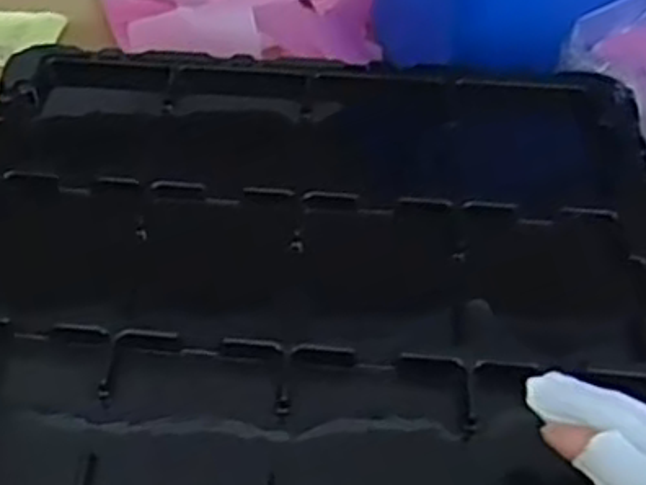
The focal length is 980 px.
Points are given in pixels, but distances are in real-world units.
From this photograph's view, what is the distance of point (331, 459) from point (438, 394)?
5.6 centimetres

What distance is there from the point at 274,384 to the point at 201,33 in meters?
0.33

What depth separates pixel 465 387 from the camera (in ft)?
1.49

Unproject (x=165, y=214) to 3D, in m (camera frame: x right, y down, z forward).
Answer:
(-0.085, -0.015, 0.521)

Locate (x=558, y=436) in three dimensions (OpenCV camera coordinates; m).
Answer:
(0.085, 0.073, 0.379)

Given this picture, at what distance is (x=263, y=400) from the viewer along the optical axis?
17.34 inches

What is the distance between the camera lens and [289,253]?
50.8 cm

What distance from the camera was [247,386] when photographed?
0.45 meters

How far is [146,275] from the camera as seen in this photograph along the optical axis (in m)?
0.49

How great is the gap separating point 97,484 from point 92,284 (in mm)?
115

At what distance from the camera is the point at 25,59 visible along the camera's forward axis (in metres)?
0.59

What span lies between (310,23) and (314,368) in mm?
322

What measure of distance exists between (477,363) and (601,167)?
0.558 ft

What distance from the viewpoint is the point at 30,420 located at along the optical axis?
424 mm

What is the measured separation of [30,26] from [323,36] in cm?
24.7

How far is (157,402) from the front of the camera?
1.438 feet

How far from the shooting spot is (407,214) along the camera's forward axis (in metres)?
0.54

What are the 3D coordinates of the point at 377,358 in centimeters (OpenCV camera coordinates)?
(2.3, 5.5, 46.7)
